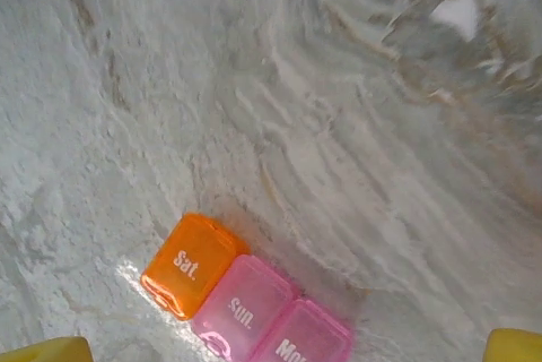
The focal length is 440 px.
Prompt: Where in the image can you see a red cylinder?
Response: There isn't a red cylinder in this view.

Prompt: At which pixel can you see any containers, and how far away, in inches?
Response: (242, 310), 6.9 in

